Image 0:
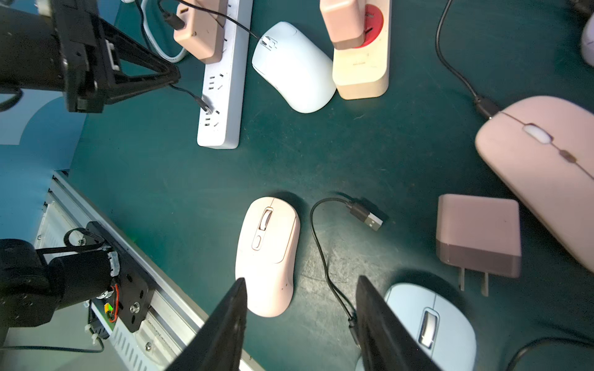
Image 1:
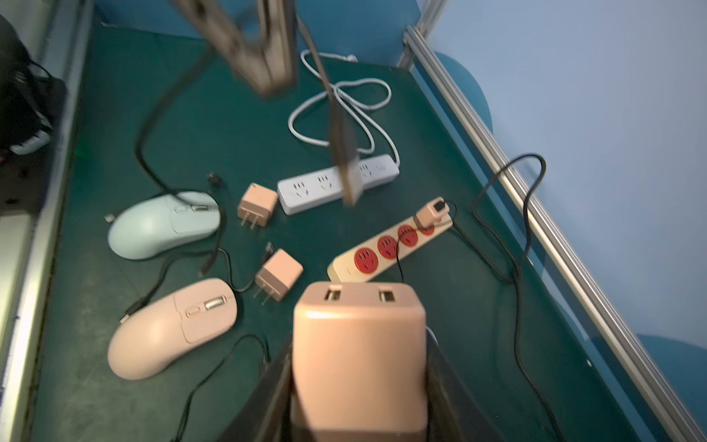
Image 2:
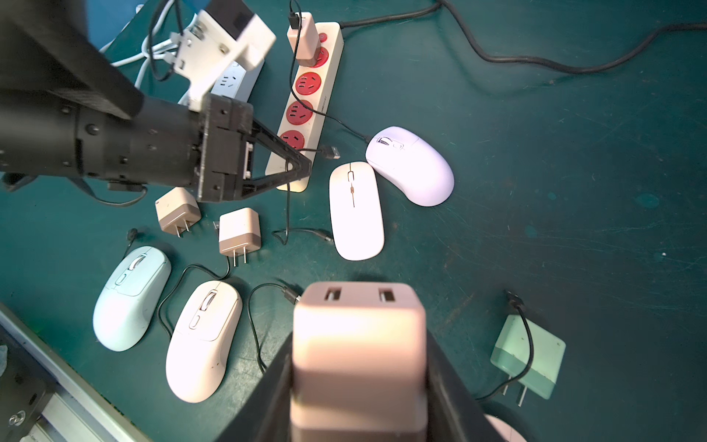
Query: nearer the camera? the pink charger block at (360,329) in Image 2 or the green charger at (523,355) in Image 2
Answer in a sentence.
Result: From the camera's viewpoint, the closer of the pink charger block at (360,329) in Image 2 and the green charger at (523,355) in Image 2 is the pink charger block.
